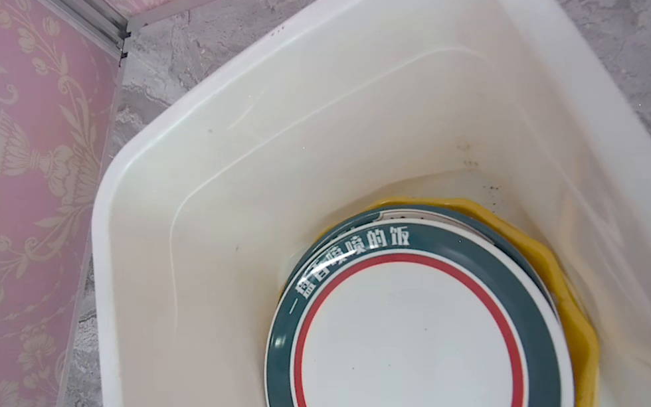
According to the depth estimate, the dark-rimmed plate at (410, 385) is 27.8 cm from the camera.
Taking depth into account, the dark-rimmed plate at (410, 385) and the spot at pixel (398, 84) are 16.6 cm apart.
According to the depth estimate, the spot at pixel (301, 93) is 24.2 cm from the camera.
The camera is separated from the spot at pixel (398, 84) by 25.0 cm.
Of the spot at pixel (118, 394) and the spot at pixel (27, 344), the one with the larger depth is the spot at pixel (27, 344).
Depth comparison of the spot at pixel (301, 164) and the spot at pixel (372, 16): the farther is the spot at pixel (301, 164).
